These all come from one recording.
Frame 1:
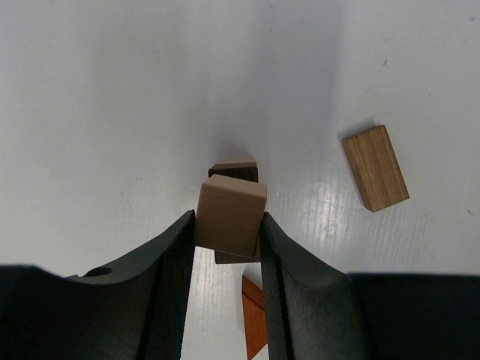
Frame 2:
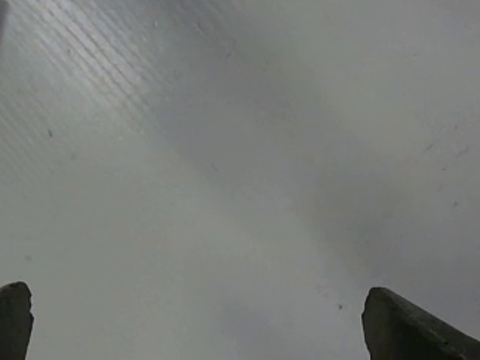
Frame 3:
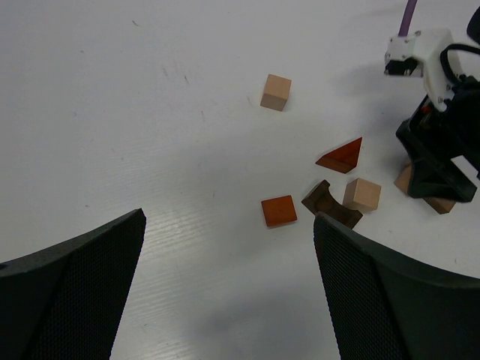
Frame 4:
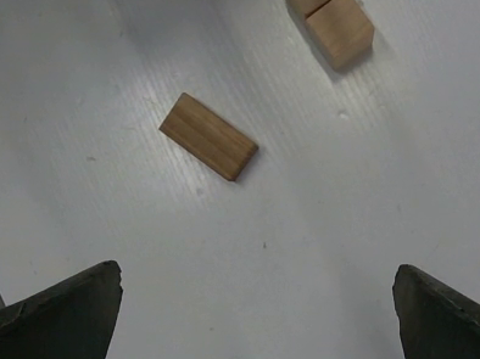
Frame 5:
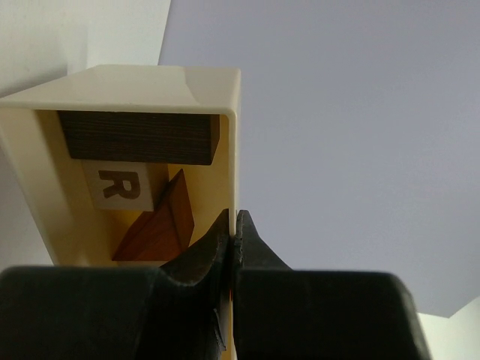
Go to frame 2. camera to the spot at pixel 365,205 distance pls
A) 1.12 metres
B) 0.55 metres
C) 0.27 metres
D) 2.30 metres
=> C) 0.27 metres
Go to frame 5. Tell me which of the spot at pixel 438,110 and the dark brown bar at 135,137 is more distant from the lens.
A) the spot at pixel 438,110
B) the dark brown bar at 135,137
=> A) the spot at pixel 438,110
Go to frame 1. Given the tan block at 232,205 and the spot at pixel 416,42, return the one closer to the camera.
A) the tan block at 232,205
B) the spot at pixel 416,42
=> A) the tan block at 232,205
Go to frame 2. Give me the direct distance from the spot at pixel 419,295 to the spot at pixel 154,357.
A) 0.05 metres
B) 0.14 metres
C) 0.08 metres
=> B) 0.14 metres
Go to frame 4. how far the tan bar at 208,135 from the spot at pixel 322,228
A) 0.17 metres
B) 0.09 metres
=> B) 0.09 metres
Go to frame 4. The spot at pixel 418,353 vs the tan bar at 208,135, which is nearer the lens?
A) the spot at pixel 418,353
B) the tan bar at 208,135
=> A) the spot at pixel 418,353
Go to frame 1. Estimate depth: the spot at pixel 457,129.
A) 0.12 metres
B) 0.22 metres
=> B) 0.22 metres
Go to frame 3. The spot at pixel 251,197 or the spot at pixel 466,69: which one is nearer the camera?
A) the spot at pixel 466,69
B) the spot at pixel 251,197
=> B) the spot at pixel 251,197
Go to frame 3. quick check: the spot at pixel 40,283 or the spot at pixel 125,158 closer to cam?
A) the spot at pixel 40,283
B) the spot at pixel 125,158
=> A) the spot at pixel 40,283
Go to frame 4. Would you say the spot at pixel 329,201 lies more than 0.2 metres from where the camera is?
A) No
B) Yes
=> B) Yes
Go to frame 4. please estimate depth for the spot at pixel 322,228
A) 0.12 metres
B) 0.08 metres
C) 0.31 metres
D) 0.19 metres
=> C) 0.31 metres
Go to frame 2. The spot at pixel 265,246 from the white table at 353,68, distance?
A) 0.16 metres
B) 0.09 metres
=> B) 0.09 metres
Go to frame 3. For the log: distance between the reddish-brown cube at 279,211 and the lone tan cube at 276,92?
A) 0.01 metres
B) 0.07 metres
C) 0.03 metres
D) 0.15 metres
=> D) 0.15 metres
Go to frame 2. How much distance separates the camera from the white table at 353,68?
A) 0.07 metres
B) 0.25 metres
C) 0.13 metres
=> B) 0.25 metres
